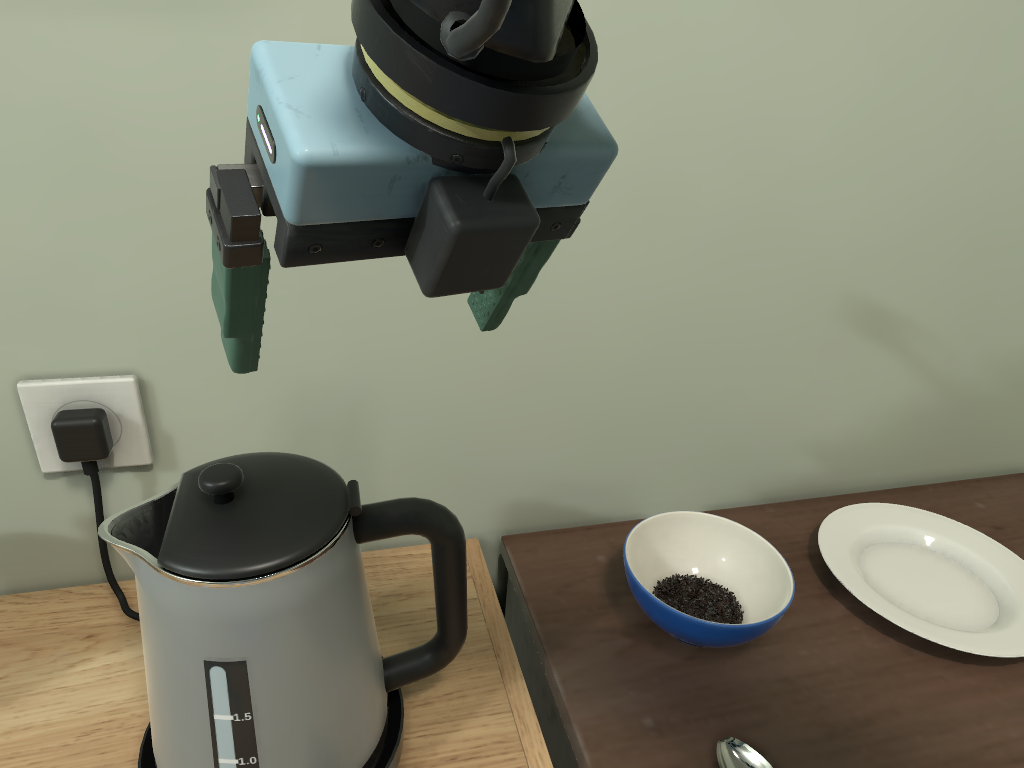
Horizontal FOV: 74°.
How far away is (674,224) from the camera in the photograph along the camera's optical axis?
619 millimetres

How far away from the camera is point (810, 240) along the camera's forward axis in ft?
2.180

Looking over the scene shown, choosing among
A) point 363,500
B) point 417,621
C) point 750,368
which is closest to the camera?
point 417,621

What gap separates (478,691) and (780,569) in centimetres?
29.1

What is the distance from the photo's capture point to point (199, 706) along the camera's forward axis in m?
0.387

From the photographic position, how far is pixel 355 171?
18.9cm

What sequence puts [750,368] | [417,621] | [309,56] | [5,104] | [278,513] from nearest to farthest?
[309,56]
[278,513]
[5,104]
[417,621]
[750,368]

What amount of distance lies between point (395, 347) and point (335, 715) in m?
0.299

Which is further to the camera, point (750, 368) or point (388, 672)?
point (750, 368)

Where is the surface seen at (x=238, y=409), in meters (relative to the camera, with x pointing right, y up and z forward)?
(-0.238, -0.022, 0.592)

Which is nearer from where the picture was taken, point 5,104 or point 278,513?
point 278,513

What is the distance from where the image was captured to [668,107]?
56.8 cm

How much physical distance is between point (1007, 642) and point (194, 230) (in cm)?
77.4

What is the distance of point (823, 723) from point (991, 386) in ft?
1.677

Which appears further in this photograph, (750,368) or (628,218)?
(750,368)

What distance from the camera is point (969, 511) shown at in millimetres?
826

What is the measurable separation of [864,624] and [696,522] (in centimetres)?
18.0

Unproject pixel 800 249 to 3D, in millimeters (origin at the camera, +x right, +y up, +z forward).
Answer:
(282, 132, 666)

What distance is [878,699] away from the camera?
57.3 cm

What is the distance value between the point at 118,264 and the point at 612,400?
0.450 m

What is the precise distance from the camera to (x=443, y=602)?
470 millimetres

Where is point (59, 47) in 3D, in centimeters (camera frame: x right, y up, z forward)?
(-29.6, 22.0, 44.6)

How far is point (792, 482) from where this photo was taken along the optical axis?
0.814 metres
